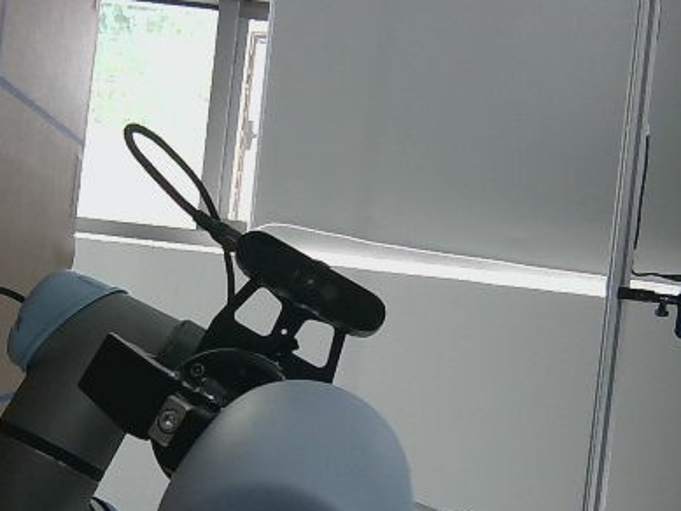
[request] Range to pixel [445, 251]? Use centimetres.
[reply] 251.5 cm
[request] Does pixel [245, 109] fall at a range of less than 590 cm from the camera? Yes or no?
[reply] Yes
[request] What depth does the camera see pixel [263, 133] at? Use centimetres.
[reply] 249.2 cm
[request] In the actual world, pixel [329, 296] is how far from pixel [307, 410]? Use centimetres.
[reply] 16.2 cm
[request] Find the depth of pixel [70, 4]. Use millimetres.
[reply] 1217 mm
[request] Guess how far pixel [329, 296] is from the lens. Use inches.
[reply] 17.4 in
